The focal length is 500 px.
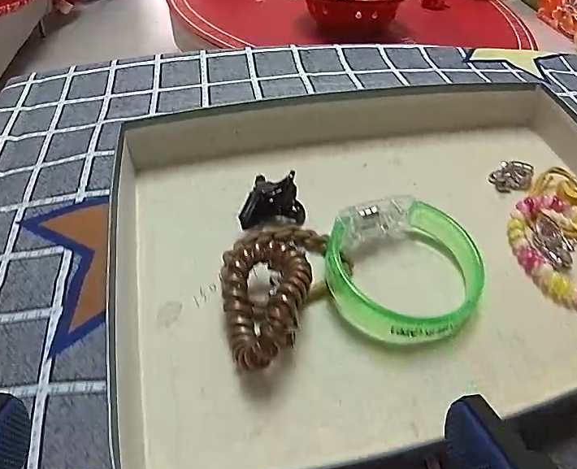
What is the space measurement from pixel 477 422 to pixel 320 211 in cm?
18.0

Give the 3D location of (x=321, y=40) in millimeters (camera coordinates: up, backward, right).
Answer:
(292, -716, 54)

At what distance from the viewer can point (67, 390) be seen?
192 mm

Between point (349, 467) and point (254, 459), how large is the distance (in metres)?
0.04

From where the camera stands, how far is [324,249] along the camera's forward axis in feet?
0.78

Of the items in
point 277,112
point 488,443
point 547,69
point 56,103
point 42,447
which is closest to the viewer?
point 488,443

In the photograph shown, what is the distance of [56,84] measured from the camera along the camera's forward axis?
0.39m

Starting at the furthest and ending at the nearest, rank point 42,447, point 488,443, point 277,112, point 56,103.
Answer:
1. point 56,103
2. point 277,112
3. point 42,447
4. point 488,443

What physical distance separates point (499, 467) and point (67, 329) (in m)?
0.20

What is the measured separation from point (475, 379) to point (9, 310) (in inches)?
8.72

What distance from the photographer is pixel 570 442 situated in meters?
0.17

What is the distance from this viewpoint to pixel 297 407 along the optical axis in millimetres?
187

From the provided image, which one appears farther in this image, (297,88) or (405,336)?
(297,88)

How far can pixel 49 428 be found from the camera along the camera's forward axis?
0.18 metres

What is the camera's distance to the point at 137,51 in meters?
1.69

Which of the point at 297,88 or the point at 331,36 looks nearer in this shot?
the point at 297,88

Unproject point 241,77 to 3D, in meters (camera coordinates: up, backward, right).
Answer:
(0.126, -0.390, -0.036)

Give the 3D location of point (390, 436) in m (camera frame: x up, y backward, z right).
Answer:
(-0.076, -0.178, 0.040)

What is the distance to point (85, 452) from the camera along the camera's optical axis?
0.566 ft

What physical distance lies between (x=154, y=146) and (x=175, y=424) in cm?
16.8

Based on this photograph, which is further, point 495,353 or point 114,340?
point 495,353

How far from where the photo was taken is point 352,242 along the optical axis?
23.7cm

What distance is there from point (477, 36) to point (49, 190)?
2.392 feet
